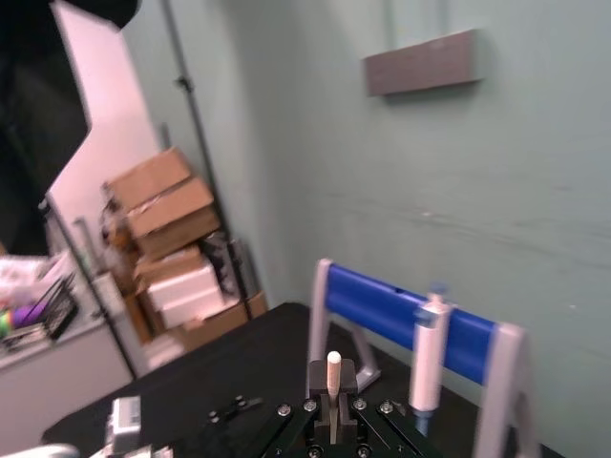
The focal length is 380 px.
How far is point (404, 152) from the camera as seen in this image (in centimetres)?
88.9

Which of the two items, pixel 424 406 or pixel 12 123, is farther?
pixel 12 123

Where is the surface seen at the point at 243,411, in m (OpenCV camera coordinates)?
(-0.093, 0.253, 0.535)

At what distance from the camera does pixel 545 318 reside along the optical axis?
753 millimetres

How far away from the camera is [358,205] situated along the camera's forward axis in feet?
3.571

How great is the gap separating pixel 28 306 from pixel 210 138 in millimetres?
980

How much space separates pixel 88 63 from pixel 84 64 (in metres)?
0.022

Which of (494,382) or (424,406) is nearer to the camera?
(494,382)

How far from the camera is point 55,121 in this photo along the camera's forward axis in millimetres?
1064

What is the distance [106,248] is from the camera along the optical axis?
239.8 centimetres

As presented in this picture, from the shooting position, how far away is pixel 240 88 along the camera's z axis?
1381 mm

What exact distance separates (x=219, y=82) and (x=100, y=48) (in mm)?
1242

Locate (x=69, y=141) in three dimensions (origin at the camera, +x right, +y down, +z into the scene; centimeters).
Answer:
(-69.7, -27.2, 108.2)

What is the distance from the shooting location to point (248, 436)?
627 millimetres

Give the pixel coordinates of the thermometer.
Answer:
(333, 366)

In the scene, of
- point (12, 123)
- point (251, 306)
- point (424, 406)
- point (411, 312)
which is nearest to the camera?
point (424, 406)

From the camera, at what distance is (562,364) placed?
0.759 metres

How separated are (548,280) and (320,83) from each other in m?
0.735
